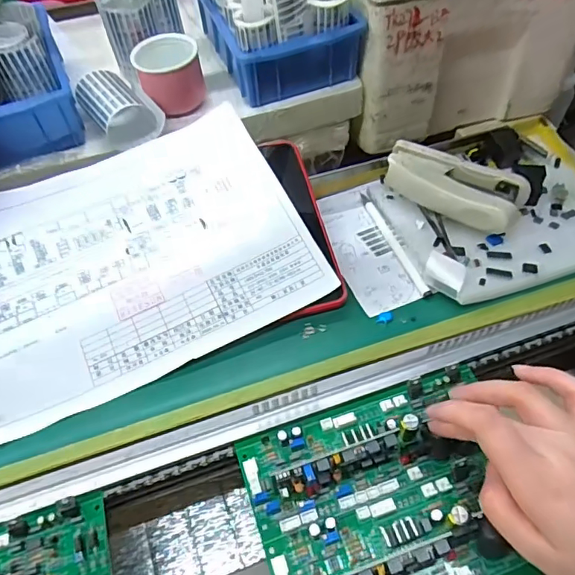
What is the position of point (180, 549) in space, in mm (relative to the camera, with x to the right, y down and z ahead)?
(-84, 206, 388)

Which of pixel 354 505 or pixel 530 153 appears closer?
pixel 354 505

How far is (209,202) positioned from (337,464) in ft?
0.775

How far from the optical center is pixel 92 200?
424 mm

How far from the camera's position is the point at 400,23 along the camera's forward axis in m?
0.463

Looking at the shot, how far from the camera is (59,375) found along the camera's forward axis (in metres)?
0.362

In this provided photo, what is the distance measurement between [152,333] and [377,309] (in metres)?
0.175

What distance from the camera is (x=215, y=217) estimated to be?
0.412 metres

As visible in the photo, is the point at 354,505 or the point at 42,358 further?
the point at 42,358

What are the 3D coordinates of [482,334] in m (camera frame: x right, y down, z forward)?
(0.144, 0.035, 0.364)

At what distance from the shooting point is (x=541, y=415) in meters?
0.260

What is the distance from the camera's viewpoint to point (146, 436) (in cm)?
32.8

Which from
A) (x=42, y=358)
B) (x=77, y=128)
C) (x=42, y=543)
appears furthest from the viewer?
(x=77, y=128)

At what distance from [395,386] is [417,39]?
0.339m

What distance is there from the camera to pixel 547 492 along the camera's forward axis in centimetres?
23.1

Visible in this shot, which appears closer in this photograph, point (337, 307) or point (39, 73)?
point (337, 307)

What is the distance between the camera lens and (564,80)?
0.588 metres

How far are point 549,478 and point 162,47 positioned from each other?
0.459 metres

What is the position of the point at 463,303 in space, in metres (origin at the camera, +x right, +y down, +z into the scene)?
(0.132, 0.012, 0.371)

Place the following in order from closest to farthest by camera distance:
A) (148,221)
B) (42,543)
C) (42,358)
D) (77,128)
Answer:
(42,543) < (42,358) < (148,221) < (77,128)

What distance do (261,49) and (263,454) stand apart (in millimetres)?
352

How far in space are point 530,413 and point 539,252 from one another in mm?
184

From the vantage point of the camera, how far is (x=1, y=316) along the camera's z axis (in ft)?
1.263
